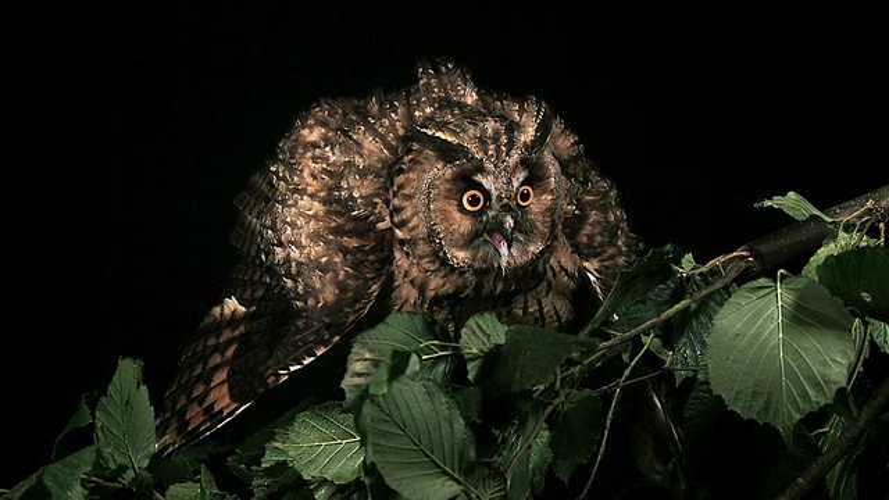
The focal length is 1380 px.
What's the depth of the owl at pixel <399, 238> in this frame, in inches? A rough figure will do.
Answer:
31 inches
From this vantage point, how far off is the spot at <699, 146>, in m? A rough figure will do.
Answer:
0.87 meters
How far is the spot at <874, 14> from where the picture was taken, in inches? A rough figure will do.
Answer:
33 inches
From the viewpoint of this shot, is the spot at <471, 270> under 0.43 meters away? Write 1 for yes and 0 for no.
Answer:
0
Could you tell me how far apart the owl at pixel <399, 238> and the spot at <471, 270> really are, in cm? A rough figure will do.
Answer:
5 centimeters
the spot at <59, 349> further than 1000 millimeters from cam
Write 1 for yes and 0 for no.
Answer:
0
